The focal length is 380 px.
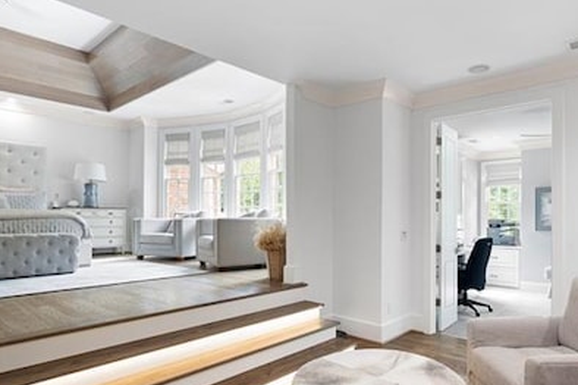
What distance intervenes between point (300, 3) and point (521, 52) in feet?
6.02

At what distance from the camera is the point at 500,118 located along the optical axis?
4.58 metres

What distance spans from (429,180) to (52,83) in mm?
5634

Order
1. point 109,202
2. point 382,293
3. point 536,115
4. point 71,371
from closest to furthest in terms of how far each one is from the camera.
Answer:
point 71,371, point 382,293, point 536,115, point 109,202

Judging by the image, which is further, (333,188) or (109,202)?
(109,202)

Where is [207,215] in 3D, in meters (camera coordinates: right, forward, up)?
(-1.42, 7.20, -0.44)

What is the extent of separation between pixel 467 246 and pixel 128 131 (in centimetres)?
679

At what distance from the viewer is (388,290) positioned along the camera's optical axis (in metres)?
3.61

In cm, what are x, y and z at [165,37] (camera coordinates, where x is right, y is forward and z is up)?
(-89, 308, 114)

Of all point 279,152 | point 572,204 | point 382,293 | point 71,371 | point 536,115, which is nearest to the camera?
point 71,371

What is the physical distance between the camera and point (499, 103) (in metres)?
3.39

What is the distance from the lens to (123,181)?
313 inches

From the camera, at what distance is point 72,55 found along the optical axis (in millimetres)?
6407

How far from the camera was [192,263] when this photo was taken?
600cm

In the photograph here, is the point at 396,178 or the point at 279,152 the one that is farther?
the point at 279,152

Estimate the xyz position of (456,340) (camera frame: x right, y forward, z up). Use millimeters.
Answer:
(1684, 3509, -1475)

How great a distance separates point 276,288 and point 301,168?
1194 millimetres

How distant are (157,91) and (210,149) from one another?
1.63m

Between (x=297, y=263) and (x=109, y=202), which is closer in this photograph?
(x=297, y=263)

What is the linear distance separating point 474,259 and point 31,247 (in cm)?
518

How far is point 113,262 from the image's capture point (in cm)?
623

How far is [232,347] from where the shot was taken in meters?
2.84

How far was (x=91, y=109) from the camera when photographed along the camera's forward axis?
6.79 m
